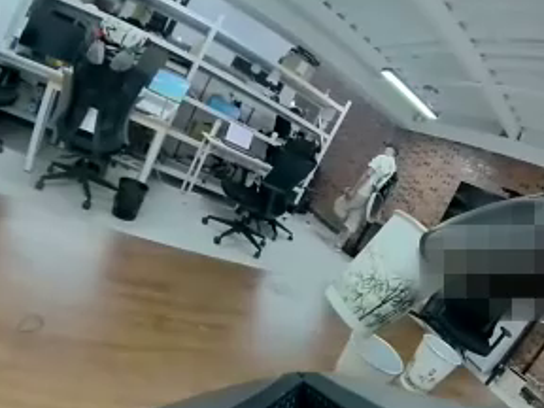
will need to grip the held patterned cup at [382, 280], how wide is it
0.05m
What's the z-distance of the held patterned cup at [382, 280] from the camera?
0.19m
